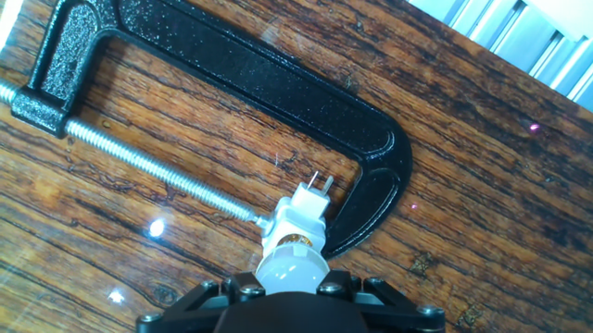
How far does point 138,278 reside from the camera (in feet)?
1.250

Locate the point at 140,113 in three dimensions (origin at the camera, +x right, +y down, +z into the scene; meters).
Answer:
(-0.127, -0.040, 0.336)

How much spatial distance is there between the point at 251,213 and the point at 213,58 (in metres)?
0.125

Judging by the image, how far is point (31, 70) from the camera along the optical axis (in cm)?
30.8

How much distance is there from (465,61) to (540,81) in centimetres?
6.4

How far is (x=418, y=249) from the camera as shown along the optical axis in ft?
1.241

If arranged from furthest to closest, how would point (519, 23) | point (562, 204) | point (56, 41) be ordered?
point (562, 204)
point (519, 23)
point (56, 41)

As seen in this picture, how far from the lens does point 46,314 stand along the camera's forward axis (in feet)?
1.281

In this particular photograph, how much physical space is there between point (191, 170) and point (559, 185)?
315mm

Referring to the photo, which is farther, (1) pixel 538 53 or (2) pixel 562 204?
(2) pixel 562 204

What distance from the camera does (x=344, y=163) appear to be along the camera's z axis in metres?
0.353

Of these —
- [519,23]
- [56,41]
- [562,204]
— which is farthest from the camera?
[562,204]

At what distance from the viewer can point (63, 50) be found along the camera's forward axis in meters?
0.305

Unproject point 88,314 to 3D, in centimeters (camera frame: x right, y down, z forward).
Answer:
(-19.6, 14.2, 39.1)

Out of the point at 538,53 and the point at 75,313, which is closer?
the point at 538,53

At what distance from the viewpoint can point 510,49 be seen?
33.0cm

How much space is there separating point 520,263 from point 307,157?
220 millimetres

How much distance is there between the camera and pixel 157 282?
383 mm

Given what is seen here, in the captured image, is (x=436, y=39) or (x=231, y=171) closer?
(x=436, y=39)

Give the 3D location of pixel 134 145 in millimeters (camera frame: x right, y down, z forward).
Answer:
(-135, -14, 343)

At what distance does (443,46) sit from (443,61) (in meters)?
0.011

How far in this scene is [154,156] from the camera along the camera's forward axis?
332 mm

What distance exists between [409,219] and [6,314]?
38.1 cm
